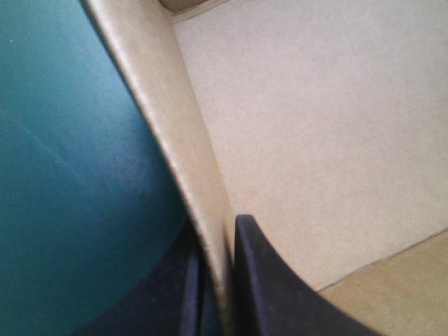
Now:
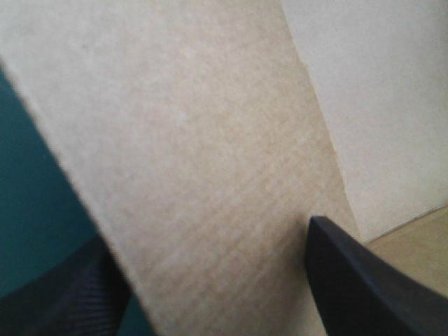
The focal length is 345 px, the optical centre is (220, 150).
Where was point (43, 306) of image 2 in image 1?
on the gripper
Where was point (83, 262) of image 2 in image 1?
on the gripper
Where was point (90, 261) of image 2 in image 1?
on the gripper
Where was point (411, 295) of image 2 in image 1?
on the gripper
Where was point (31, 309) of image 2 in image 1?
on the gripper
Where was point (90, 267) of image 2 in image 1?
on the gripper
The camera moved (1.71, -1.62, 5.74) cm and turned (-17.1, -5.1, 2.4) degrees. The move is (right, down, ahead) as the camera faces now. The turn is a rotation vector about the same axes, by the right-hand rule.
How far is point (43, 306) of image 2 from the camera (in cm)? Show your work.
Match in image 1: it moves with the camera, so can't triangulate
Depth by eye: about 6.7 cm
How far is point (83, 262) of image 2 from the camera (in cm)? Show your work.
Match in image 1: it moves with the camera, so can't triangulate
Depth by eye: about 8.5 cm
